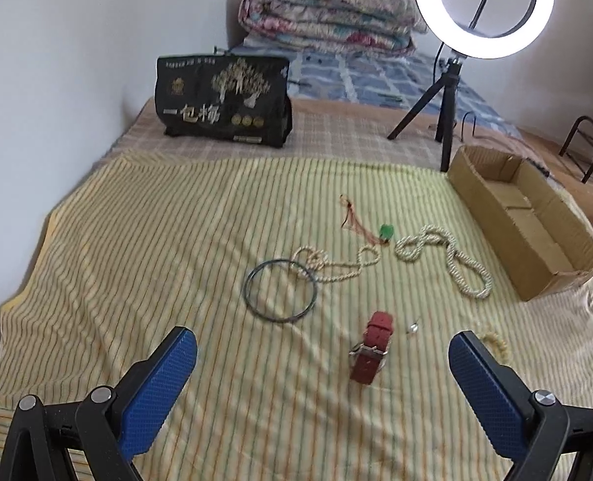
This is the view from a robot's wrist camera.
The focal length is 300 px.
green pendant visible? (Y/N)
Y

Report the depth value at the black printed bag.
~436 mm

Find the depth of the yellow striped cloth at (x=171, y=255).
~318 mm

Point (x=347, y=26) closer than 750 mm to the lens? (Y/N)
N

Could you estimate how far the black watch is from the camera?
I can't spot any black watch.

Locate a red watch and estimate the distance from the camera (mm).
(x=372, y=346), 212 mm

